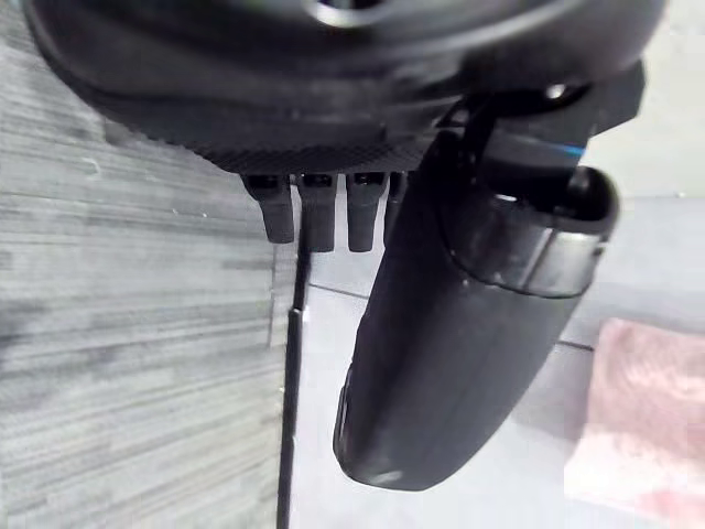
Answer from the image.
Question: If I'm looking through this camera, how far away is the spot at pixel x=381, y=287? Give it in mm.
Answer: Looks like 62 millimeters.

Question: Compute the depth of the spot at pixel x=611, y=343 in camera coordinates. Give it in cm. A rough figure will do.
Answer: Somewhere near 41 centimeters.

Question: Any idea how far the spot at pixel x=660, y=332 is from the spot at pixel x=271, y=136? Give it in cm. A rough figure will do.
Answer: Roughly 47 centimeters.

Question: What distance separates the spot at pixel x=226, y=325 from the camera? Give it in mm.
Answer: About 757 millimeters.

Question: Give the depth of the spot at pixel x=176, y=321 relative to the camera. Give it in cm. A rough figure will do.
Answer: It's about 67 centimeters away.

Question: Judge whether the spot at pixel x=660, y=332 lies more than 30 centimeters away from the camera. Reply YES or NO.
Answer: YES

